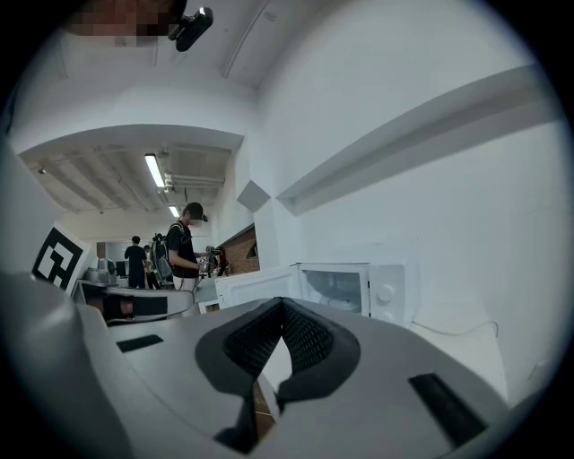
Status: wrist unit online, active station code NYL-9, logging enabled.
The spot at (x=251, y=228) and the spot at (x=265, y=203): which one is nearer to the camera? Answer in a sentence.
Looking at the spot at (x=251, y=228) and the spot at (x=265, y=203), what sits nearer the lens is the spot at (x=265, y=203).

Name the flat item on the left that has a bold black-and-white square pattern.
It is a printed square marker, like the fiducial tags used for camera tracking.

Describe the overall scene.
A wide fisheye view from a gripper shows a white-walled room with a white microwave standing open ahead. On the left, a few people in dark shirts stand in the background under ceiling strip lights, one of them wearing a cap and a backpack.

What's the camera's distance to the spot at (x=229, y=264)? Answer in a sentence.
The camera is separated from the spot at (x=229, y=264) by 130.6 inches.

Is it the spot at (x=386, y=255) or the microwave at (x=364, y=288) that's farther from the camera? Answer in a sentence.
Comparing how far the spot at (x=386, y=255) and the microwave at (x=364, y=288) are from the camera, the farther is the spot at (x=386, y=255).

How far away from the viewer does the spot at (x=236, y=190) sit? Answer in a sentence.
From where the picture was taken, the spot at (x=236, y=190) is about 48.8 inches away.

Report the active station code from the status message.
NYL-9

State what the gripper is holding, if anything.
Nothing that can be seen.

